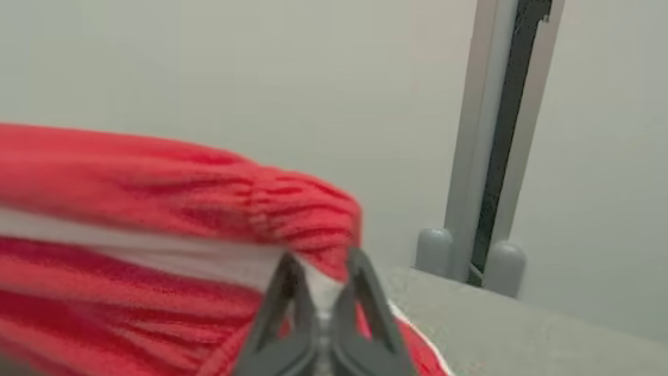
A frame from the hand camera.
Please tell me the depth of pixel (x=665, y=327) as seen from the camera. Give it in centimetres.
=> 57.5 cm.
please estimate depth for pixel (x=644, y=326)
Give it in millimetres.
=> 583 mm.
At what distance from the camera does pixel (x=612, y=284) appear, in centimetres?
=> 58.5 cm.
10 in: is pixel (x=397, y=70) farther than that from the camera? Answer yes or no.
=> Yes.
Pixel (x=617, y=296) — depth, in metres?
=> 0.587 m.
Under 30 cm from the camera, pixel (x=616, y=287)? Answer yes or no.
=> No.
